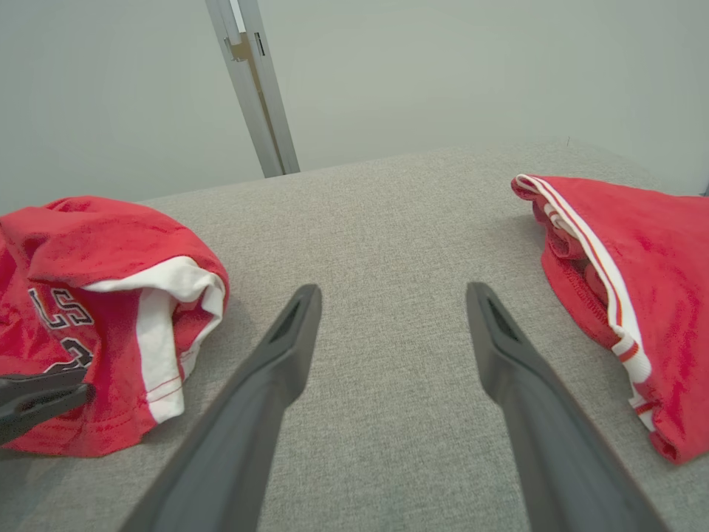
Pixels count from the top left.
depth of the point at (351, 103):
27.1 inches.
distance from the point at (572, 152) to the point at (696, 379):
12.8 inches.
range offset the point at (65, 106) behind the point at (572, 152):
10.1 inches.
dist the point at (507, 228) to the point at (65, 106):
30.3 inches.
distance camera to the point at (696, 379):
5.7 inches.
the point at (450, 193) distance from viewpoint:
13.4 inches.
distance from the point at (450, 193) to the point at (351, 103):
16.9 inches.
